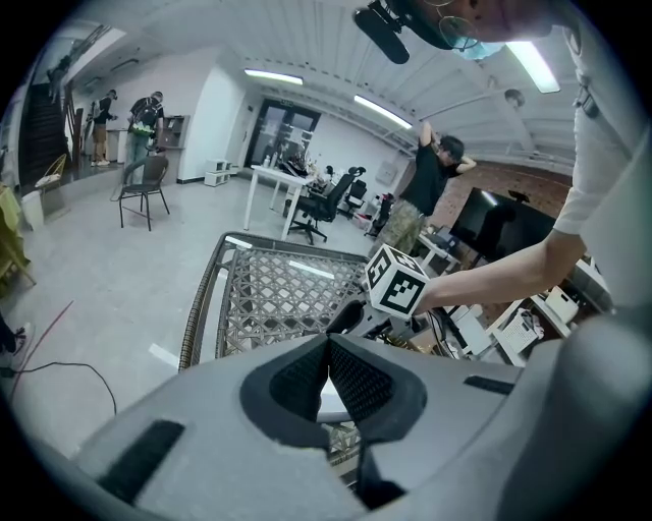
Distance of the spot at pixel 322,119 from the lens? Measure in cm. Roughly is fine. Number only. 358
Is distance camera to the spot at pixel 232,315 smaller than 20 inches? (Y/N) Y
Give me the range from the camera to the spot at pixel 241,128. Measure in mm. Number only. 3190
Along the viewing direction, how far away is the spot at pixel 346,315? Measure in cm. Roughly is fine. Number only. 28
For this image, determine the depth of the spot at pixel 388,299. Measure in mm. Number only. 188
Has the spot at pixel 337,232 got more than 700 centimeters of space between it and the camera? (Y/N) N
